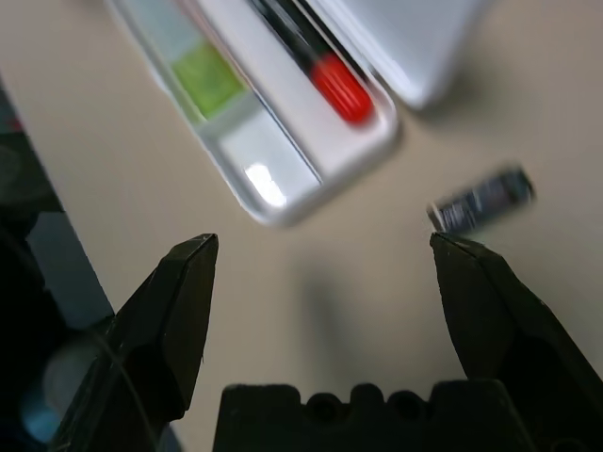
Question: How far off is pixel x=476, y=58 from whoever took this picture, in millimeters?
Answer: 182 mm

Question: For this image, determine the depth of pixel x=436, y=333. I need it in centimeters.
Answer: 16.0 cm

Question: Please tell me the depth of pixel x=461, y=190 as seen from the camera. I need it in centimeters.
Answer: 17.1 cm

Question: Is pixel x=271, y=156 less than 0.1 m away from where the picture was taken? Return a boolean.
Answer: false

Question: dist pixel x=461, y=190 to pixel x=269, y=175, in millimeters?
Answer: 90 mm

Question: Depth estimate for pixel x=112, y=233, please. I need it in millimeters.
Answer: 195 mm

